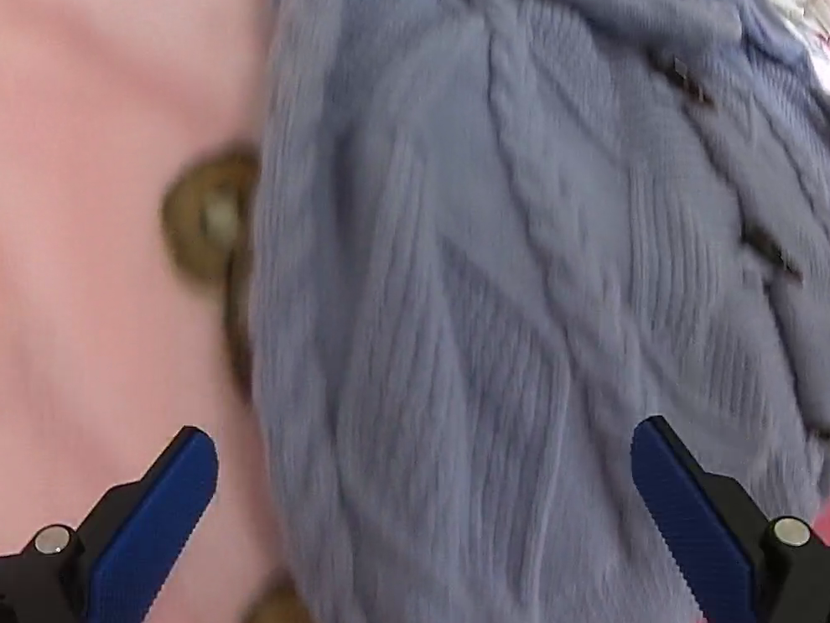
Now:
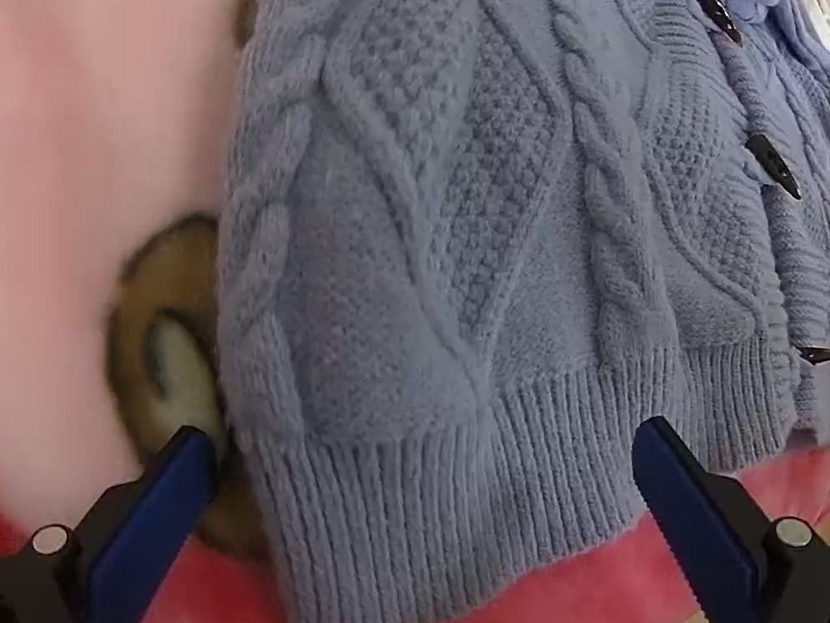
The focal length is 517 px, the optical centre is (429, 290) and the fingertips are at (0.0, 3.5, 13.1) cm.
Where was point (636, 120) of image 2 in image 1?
[630, 304]
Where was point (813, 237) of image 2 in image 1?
[822, 295]
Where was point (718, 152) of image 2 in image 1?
[714, 281]
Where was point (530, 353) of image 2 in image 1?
[569, 576]
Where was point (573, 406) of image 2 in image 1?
[612, 600]
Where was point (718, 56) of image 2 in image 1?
[698, 138]
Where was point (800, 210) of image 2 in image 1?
[805, 281]
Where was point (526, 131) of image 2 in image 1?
[526, 390]
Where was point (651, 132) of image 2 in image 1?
[646, 309]
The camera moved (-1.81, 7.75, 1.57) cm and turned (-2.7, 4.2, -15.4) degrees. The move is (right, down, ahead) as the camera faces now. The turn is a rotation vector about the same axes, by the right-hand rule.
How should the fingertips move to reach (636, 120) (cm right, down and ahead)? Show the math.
In image 1: (630, 304)
Lens distortion: too large to triangulate
Estimated depth ≈ 17.3 cm
Right of the camera ≈ 7.7 cm
Down from the camera ≈ -6.3 cm
Offset = (right, down, depth) − fingertips = (7.7, -6.3, 17.3) − (0.0, 3.5, 13.1) = (7.7, -9.8, 4.2) cm
Is that point where the fingertips would close? no
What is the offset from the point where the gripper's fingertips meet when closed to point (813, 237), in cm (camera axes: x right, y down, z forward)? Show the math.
In image 1: (822, 295)
Lens distortion: too large to triangulate
Estimated depth ≈ 24.0 cm
Right of the camera ≈ 22.6 cm
Down from the camera ≈ -3.1 cm
Offset = (right, down, depth) − fingertips = (22.6, -3.1, 24.0) − (0.0, 3.5, 13.1) = (22.6, -6.6, 10.9) cm
Is that point where the fingertips would close? no
